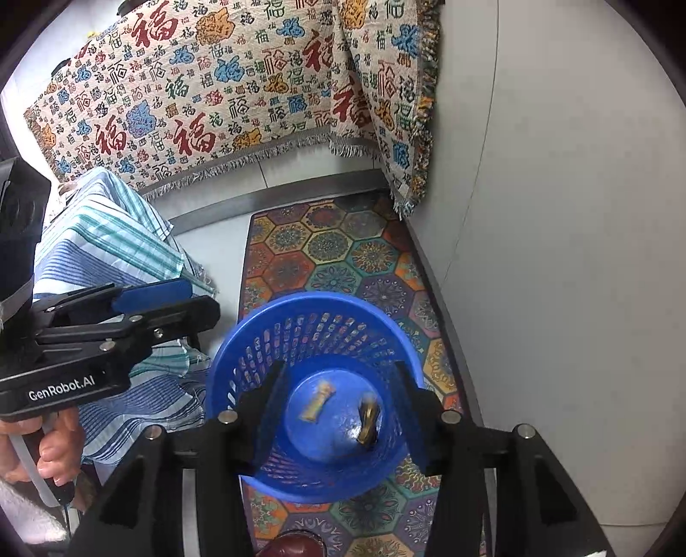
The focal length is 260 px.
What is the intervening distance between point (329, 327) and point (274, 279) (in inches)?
13.24

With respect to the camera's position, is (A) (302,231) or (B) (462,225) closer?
(B) (462,225)

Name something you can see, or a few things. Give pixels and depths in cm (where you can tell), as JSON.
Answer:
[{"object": "pale yellow snack packet", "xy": [317, 401], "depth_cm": 42.6}, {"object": "white wall", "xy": [558, 257], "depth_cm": 18.1}, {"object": "basket", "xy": [313, 298], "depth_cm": 33.9}, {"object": "gold foil wrapper", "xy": [368, 422], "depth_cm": 38.8}, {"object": "blue striped cloth", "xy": [112, 240]}, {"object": "hexagon-patterned rug", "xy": [326, 249], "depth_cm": 71.8}]

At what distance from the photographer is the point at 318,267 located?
0.685 meters

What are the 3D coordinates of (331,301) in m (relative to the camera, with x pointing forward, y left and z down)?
(0.342, 0.010, 0.008)

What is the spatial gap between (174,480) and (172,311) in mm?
64

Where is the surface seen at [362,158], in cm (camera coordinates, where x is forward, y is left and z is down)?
(71.7, -7.1, -41.3)

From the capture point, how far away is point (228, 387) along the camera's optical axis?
295mm

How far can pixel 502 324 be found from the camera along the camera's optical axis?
299 millimetres

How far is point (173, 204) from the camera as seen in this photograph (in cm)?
69.9

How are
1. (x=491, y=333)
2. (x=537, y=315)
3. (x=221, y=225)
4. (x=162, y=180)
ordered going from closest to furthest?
1. (x=537, y=315)
2. (x=491, y=333)
3. (x=162, y=180)
4. (x=221, y=225)

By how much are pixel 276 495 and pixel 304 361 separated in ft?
0.857

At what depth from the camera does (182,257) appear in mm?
387

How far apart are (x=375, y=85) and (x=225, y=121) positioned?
393 mm

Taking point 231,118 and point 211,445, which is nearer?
point 211,445

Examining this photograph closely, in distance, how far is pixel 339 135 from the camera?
546 mm

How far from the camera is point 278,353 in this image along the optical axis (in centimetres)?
38.8

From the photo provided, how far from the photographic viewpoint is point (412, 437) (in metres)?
0.078
